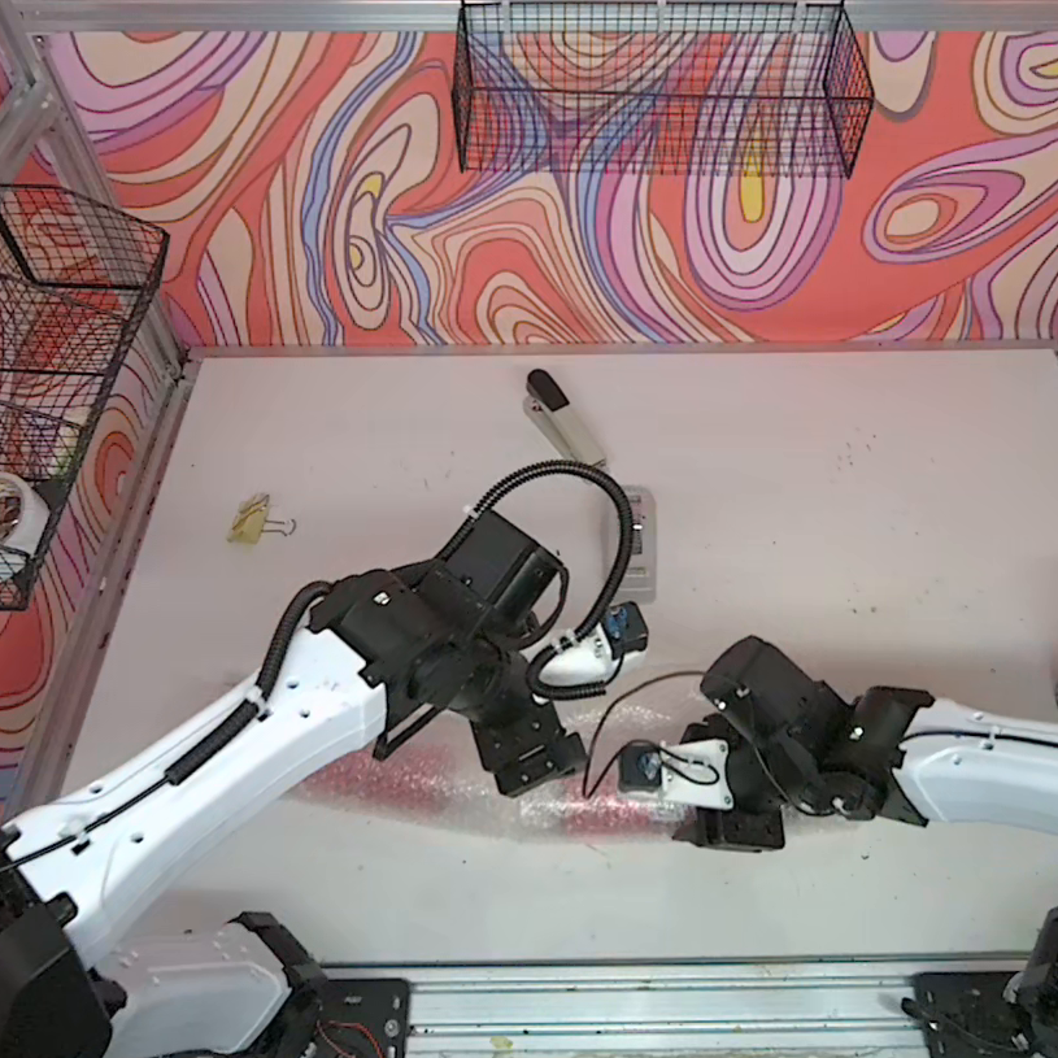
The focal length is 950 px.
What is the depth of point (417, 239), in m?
1.145
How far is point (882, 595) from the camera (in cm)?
100.0
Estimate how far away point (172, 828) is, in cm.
43.8
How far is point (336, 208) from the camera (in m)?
1.108
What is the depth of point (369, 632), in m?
0.538
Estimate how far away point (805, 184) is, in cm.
109.2
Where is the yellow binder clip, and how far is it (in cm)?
(248, 526), 103.5 cm
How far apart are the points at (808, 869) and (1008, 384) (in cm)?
67.0
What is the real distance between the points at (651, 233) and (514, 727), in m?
0.665
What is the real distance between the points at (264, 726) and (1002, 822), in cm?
42.7
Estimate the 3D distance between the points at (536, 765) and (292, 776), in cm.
22.6
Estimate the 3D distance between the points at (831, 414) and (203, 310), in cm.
79.8
